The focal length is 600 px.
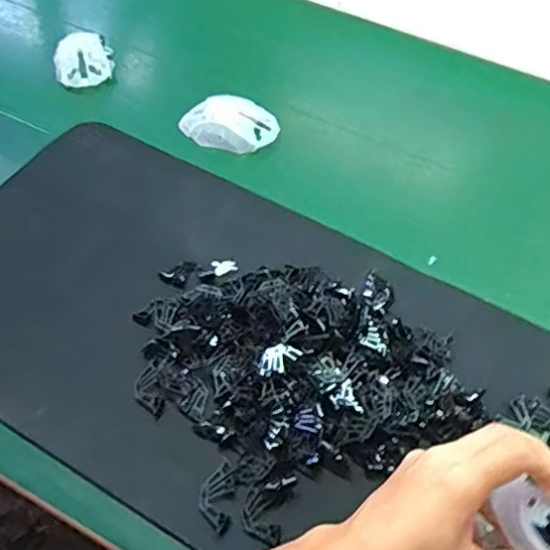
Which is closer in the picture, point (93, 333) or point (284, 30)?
point (93, 333)

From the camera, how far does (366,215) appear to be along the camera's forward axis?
0.634m

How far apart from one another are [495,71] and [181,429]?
0.596 m

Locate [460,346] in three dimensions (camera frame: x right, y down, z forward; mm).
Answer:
(167, 65, 532)

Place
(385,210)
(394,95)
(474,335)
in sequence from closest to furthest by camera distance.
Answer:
(474,335)
(385,210)
(394,95)

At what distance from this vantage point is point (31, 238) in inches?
24.04

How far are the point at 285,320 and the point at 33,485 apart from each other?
22.4 centimetres

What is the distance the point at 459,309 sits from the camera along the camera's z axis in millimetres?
559

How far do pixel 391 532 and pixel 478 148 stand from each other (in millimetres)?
536

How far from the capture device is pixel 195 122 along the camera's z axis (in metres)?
0.683

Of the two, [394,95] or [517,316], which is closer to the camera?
[517,316]

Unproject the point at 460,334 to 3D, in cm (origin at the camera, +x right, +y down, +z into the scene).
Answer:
(16.9, 5.4, 53.9)

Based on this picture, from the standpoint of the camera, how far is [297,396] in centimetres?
50.2

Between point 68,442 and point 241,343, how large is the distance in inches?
5.95

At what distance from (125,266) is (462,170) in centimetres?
39.5

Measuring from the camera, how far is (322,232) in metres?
0.630

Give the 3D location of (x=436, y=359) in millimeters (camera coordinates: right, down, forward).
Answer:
(142, 74, 522)

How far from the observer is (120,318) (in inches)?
22.18

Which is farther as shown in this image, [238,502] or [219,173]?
[219,173]

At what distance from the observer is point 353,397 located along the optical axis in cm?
49.8

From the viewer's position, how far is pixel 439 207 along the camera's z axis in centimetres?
62.8

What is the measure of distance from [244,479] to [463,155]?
468 mm

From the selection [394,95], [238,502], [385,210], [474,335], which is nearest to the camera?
[238,502]
